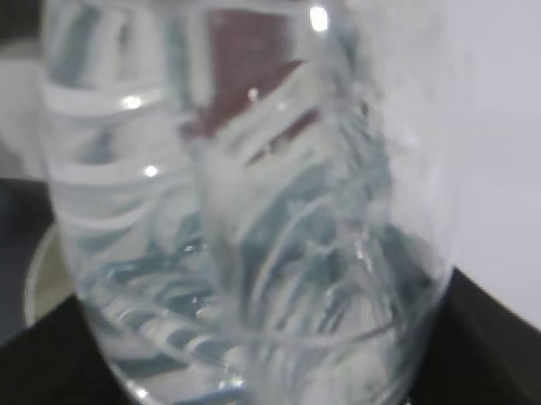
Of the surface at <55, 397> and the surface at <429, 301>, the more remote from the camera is the surface at <429, 301>.
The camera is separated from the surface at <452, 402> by 0.088 m.
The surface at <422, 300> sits 0.100 m from the camera.
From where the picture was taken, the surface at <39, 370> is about 0.073 m away.
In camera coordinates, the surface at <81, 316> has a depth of 0.087 m.
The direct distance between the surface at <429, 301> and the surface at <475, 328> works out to 0.014 m.
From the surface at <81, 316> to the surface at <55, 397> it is 0.019 m.
